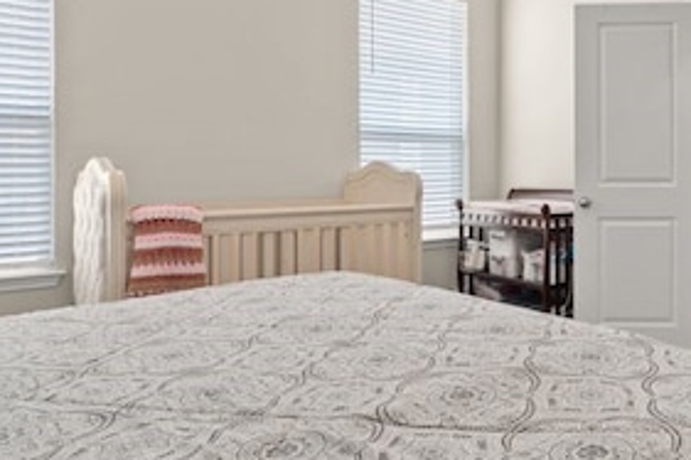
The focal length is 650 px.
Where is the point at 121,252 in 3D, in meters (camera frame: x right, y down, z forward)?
(-0.82, 0.07, 2.92)

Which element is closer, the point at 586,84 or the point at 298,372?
the point at 298,372

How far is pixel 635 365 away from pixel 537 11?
11.8ft

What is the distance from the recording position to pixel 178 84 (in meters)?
3.47

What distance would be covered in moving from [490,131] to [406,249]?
1.39 meters

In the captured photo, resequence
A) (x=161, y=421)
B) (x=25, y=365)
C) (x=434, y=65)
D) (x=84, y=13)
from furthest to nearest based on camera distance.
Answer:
(x=434, y=65) → (x=84, y=13) → (x=25, y=365) → (x=161, y=421)

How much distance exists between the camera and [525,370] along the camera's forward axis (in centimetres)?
109

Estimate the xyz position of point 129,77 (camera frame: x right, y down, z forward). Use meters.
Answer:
(-0.95, -0.73, 3.37)

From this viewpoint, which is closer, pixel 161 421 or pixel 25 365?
pixel 161 421

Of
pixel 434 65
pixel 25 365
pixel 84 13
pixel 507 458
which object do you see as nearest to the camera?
pixel 507 458

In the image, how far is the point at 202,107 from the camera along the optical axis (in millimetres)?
3542

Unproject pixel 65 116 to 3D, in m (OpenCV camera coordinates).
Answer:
(-1.17, -0.52, 3.27)

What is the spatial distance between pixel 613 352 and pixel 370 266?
93.2 inches

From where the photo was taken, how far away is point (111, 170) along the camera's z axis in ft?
9.60

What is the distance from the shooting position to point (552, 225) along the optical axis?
3575mm

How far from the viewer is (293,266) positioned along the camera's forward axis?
332 cm

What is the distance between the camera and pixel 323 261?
3382 mm

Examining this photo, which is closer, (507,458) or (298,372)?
(507,458)

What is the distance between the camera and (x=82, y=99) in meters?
3.29

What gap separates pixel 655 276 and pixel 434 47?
2.07 meters

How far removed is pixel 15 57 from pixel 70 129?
350mm

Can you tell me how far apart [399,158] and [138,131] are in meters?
1.50

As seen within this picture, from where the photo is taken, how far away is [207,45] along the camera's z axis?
3510 mm
